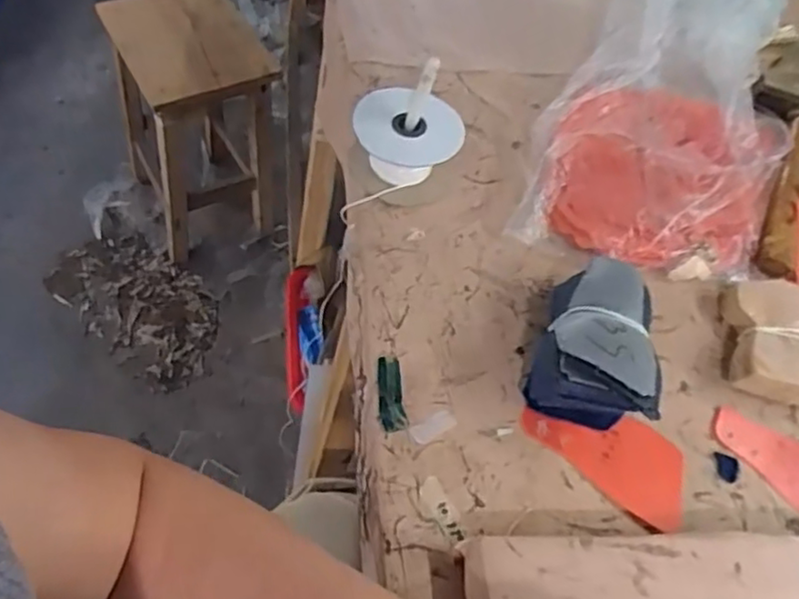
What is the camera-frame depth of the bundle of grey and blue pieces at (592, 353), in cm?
47.1
